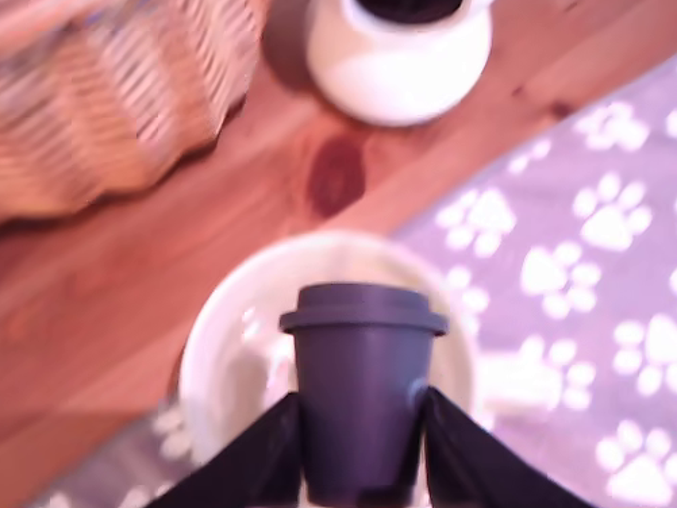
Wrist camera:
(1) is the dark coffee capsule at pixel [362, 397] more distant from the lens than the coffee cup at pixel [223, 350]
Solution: No.
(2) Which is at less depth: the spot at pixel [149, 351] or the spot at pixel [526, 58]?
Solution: The spot at pixel [149, 351].
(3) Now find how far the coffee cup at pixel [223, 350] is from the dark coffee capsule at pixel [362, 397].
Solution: 105 millimetres.
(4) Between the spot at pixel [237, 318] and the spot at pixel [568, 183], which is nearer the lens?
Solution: The spot at pixel [237, 318].
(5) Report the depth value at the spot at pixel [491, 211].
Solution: 271 millimetres.
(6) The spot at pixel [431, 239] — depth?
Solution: 265 millimetres.
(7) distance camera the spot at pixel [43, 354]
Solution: 247 millimetres.
